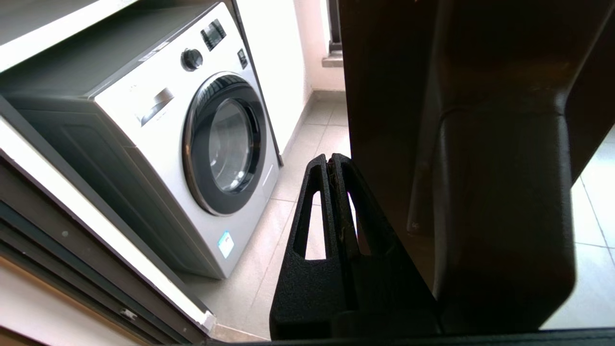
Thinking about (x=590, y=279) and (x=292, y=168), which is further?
(x=292, y=168)

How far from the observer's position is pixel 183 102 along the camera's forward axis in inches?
33.41

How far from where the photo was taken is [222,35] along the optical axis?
1003 millimetres

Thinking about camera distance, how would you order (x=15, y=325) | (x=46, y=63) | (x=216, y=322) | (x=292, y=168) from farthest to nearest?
(x=292, y=168) → (x=216, y=322) → (x=46, y=63) → (x=15, y=325)

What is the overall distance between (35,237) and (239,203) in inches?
24.71

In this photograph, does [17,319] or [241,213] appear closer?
[17,319]

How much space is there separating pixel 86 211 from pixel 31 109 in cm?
32.1

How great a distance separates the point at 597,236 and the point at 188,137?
144.8cm

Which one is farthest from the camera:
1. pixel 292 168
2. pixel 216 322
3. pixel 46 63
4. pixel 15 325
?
pixel 292 168

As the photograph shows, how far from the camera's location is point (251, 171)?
3.970 feet

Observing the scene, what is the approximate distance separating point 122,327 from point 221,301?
1.525ft

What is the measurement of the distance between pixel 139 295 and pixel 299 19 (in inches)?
57.30

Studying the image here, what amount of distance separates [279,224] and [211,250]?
1.266 ft

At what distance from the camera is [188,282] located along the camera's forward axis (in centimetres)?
125.4

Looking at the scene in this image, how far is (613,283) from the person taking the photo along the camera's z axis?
1004 mm

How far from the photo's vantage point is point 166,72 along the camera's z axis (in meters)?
0.812

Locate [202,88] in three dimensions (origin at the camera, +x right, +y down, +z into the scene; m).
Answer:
(-0.303, -0.250, 0.905)

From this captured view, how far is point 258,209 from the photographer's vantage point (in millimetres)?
1343

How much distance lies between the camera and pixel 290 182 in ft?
5.043

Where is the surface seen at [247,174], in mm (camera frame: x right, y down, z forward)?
(-228, 1, 1190)

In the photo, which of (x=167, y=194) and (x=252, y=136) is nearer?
(x=167, y=194)

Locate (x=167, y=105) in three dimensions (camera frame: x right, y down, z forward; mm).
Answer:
(-362, -180, 808)

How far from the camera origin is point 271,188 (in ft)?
4.807
